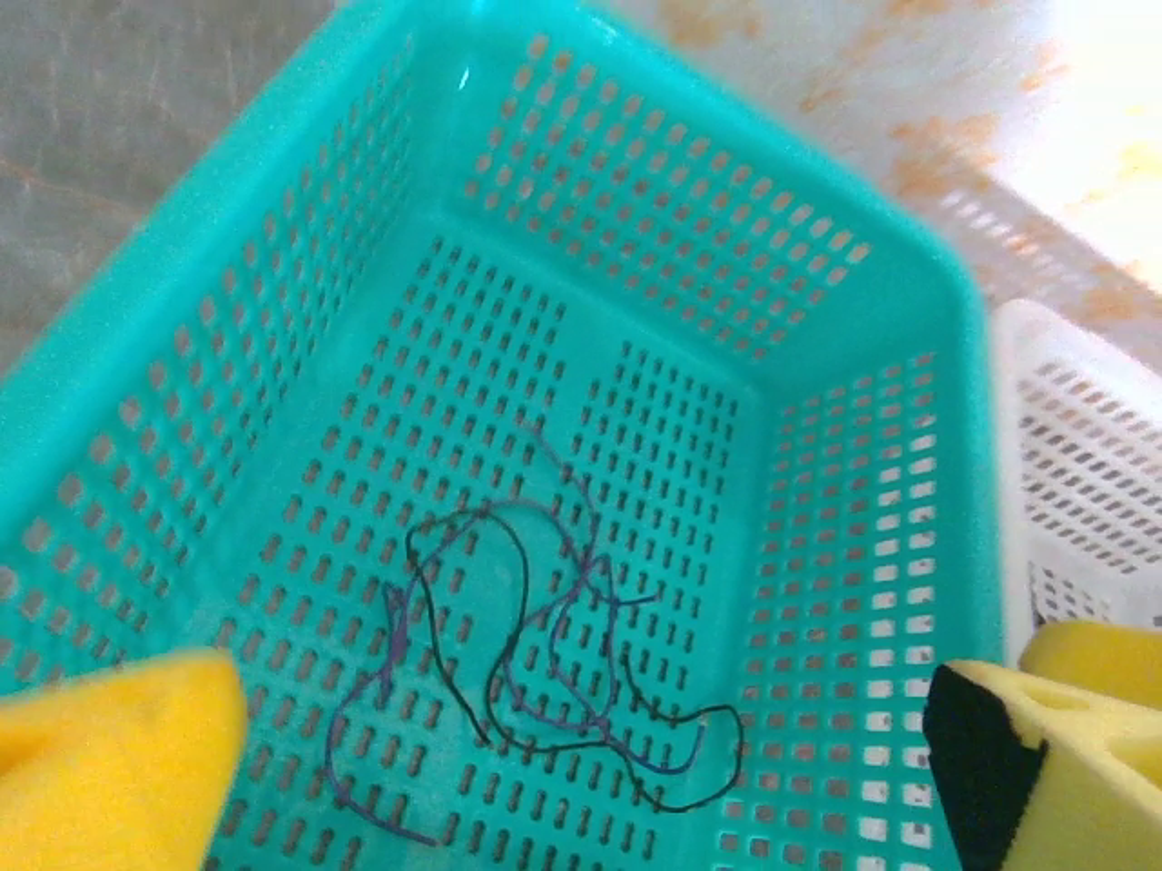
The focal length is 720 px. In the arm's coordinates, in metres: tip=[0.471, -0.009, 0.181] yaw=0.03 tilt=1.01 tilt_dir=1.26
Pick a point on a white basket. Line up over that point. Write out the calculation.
White basket: at (1079, 403)
Going straight down, the gripper lands at: (348, 760)
Offset right in the image ≈ 0.306 m
Offset up in the image ≈ 0.156 m
Image right, in the arm's axes = (cos(yaw), sin(yaw)) = (cos(0.03), sin(0.03)) = (1.000, 0.030)
Image up, in the arm's axes = (-sin(yaw), cos(yaw)) = (-0.030, 1.000)
Move = offset right · image right + offset up · image up = 0.306 · (1.000, 0.030) + 0.156 · (-0.030, 1.000) = (0.301, 0.165) m
Goal = tip + move = (0.471, -0.009) + (0.301, 0.165) = (0.772, 0.156) m
Length of the move = √(0.301² + 0.165²) = 0.343 m
Lined up already (within 0.02 m)? 0.343 ≥ 0.02, so no
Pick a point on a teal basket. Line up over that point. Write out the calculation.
Teal basket: at (485, 222)
Going straight down, the gripper lands at: (348, 760)
Offset right in the image ≈ 0.029 m
Offset up in the image ≈ 0.222 m
Image right, in the arm's axes = (cos(yaw), sin(yaw)) = (cos(0.03), sin(0.03)) = (1.000, 0.030)
Image up, in the arm's axes = (-sin(yaw), cos(yaw)) = (-0.030, 1.000)
Move = offset right · image right + offset up · image up = 0.029 · (1.000, 0.030) + 0.222 · (-0.030, 1.000) = (0.022, 0.223) m
Goal = tip + move = (0.471, -0.009) + (0.022, 0.223) = (0.493, 0.214) m
Length of the move = √(0.022² + 0.223²) = 0.224 m
Lined up already (within 0.02 m)? 0.224 ≥ 0.02, so no
